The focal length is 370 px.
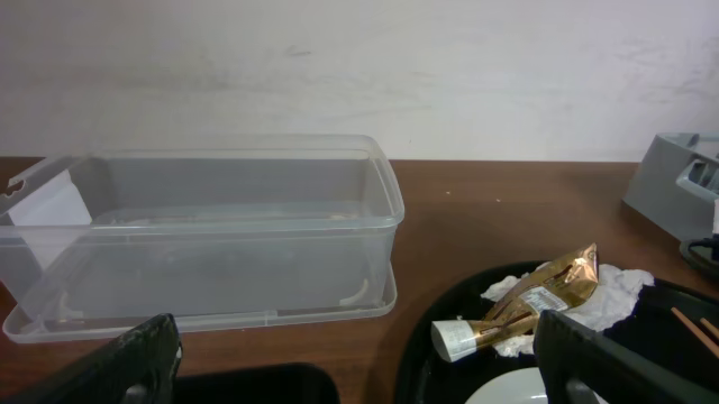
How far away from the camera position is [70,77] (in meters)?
0.537

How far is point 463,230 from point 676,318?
21.5 cm

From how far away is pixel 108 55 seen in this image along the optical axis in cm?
52.6

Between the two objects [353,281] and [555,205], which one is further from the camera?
[555,205]

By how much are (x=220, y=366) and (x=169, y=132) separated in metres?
0.444

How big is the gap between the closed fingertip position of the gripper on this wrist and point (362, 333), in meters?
0.225

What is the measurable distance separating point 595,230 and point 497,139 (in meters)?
0.233

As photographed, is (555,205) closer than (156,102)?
Yes

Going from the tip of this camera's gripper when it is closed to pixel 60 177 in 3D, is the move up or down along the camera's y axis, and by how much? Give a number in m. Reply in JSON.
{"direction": "up", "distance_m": 0.058}

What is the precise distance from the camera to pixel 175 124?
58.2cm

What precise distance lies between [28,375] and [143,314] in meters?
0.076

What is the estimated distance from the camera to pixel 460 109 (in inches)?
23.83

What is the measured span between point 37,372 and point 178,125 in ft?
1.349

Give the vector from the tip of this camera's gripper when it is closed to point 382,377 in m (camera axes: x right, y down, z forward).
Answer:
(0.018, 0.097, 0.177)

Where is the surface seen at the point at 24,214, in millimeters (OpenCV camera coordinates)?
(-278, 10, 299)

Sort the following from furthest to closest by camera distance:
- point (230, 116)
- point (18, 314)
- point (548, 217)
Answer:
1. point (230, 116)
2. point (548, 217)
3. point (18, 314)

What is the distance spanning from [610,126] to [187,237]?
27.70 inches

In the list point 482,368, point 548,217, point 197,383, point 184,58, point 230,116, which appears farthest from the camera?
point 230,116

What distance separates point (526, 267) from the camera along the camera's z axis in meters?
0.363

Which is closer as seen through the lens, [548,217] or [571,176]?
[548,217]

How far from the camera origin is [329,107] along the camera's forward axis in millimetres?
588

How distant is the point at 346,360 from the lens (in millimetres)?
283

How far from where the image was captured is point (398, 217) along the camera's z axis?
0.278m

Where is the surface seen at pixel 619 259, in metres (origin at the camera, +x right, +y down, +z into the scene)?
(0.299, 0.065, 0.416)

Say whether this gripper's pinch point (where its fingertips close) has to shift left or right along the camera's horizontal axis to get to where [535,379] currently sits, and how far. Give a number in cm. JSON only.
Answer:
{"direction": "right", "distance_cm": 12.5}

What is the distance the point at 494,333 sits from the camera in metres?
0.276

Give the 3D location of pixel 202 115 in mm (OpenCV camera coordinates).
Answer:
(-250, -140, 578)
